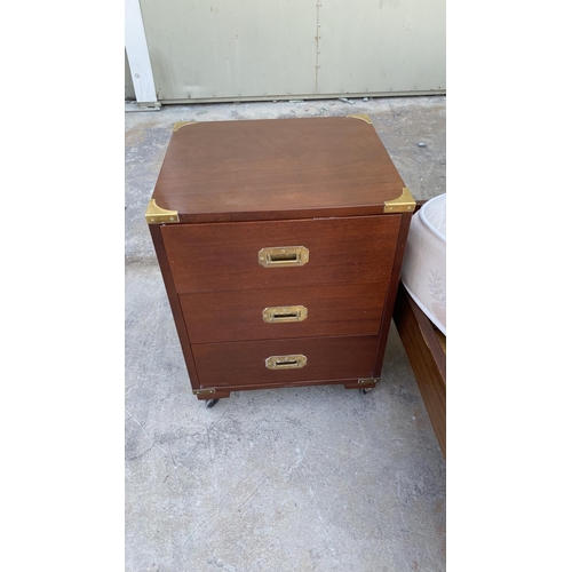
Hey, how wide's the wooden bedside chest? (in meters) Number only.
0.52
Which is physically bigger? the brass recessed drawer handle at x=284, y=256 or the drawer at x=248, y=238
drawer
How much distance separates the camera from the brass recessed drawer handle at x=284, y=256? (in meters) Number only.
1.28
